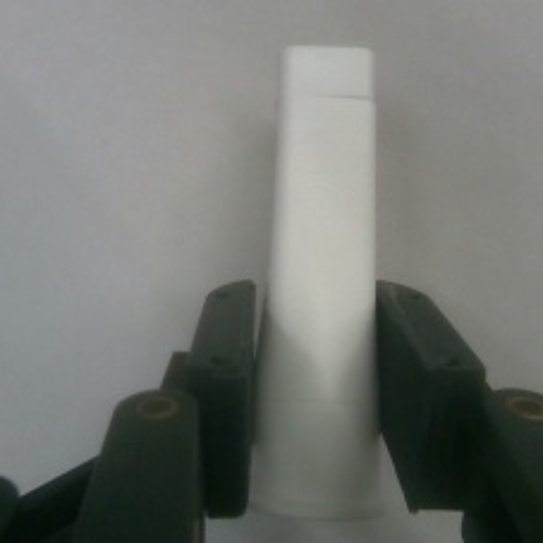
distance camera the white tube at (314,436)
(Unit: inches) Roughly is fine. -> 3 inches
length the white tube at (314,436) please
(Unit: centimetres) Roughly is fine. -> 8 centimetres
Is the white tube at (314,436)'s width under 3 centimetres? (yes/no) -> yes
